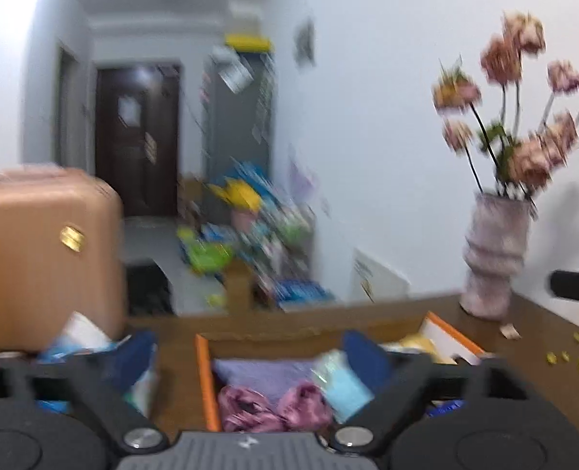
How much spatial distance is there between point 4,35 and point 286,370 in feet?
9.481

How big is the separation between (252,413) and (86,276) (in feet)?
0.849

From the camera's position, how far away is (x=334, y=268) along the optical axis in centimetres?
188.8

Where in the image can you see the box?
(204, 370)

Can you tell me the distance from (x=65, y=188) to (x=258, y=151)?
2.680 meters

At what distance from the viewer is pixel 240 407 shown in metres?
0.320

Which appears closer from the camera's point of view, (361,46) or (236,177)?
(361,46)

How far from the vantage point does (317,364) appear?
0.397 metres

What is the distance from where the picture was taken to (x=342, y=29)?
1.635 m

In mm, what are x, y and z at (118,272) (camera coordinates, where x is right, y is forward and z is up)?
(-236, 459, -51)

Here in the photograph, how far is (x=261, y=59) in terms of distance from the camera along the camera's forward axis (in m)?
2.813

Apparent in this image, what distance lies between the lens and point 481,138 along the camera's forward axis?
52.0cm

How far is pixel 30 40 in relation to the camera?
185.1 cm

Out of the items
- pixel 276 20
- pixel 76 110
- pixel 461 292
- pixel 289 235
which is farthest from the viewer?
pixel 76 110

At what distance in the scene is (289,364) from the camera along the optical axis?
41.5 cm

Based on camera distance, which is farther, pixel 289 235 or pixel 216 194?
pixel 216 194

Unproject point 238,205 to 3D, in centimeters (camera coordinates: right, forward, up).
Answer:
(-38.5, 269.3, 22.6)

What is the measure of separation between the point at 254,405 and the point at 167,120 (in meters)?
4.472
